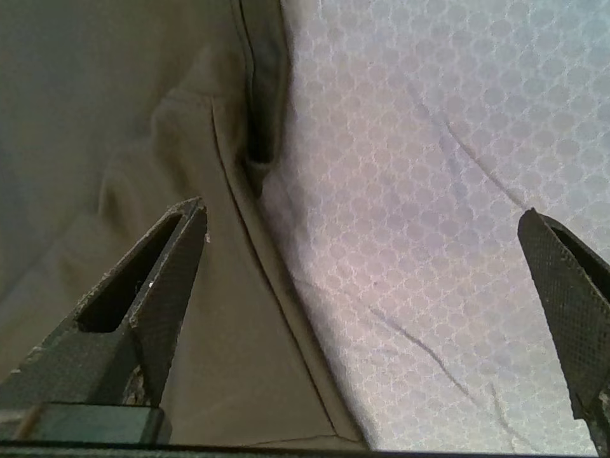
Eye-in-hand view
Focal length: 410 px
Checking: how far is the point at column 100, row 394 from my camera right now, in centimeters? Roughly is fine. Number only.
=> 7
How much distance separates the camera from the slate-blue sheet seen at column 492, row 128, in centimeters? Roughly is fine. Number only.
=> 15
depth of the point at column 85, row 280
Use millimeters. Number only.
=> 225
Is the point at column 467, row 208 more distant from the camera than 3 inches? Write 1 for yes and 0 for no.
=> 1
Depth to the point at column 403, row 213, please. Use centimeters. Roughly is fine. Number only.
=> 16
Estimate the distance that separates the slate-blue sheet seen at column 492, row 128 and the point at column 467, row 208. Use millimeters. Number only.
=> 31
